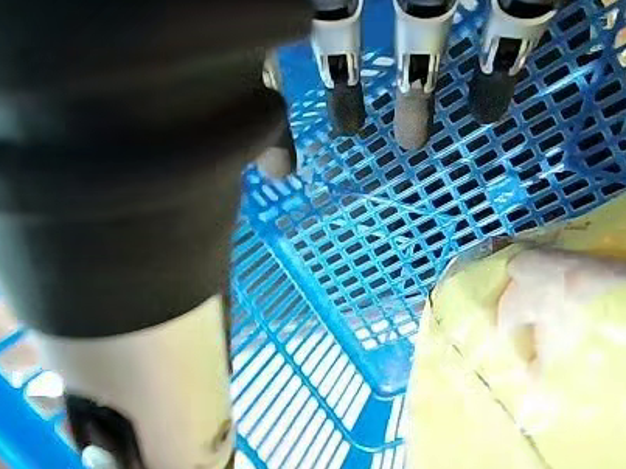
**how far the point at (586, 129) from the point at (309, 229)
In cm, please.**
19.0 centimetres.

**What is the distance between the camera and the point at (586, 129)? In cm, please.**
25.9 centimetres.

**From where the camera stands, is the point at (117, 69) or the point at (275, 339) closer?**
The point at (117, 69).

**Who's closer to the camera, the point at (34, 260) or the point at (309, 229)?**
The point at (34, 260).

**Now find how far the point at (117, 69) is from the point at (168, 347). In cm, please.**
4.5 centimetres.

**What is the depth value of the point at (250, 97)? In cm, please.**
6.9 centimetres.

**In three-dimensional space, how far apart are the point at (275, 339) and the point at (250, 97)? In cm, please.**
29.6 centimetres.

